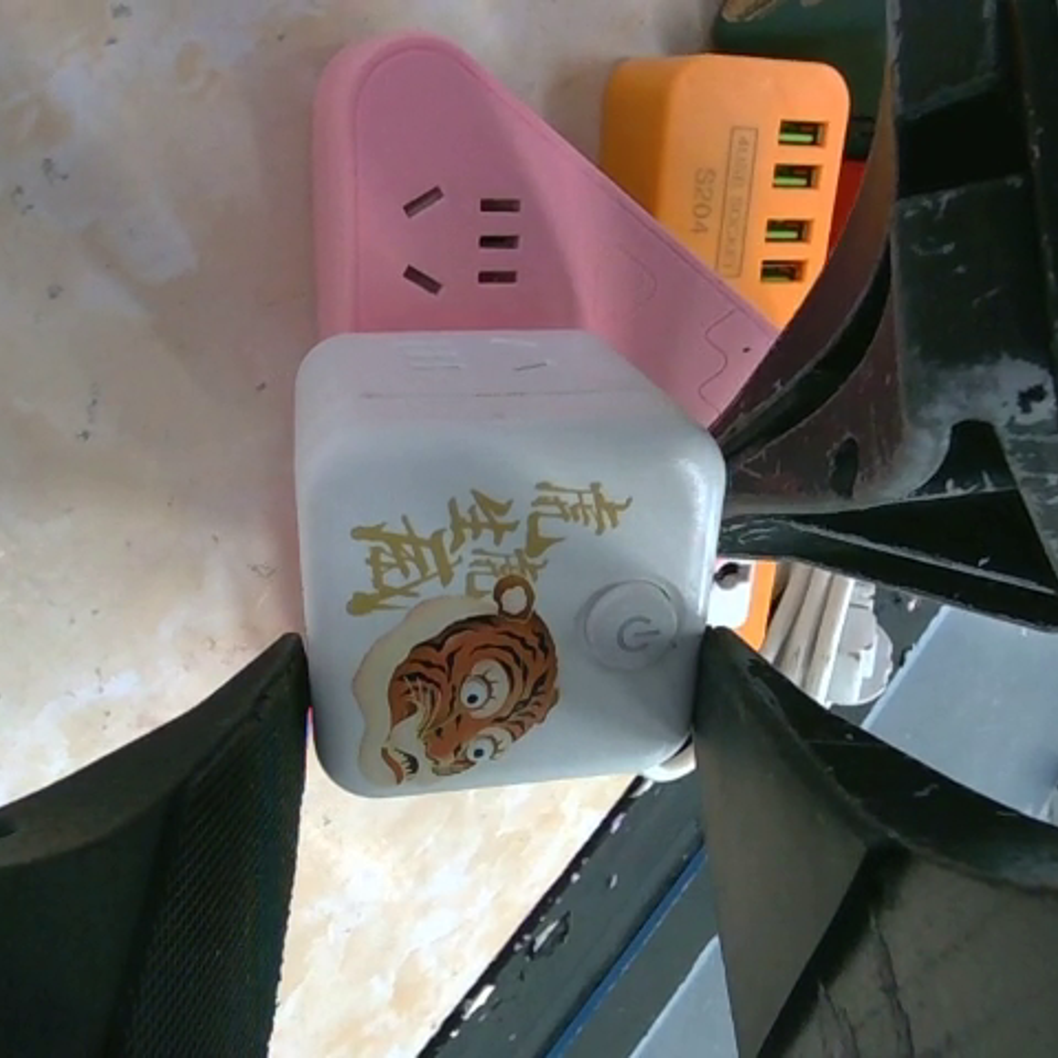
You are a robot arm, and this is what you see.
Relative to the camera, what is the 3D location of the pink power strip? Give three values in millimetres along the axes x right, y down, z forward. (-5, -53, 174)
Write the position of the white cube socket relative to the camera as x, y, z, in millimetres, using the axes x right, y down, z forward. (0, -6, 121)
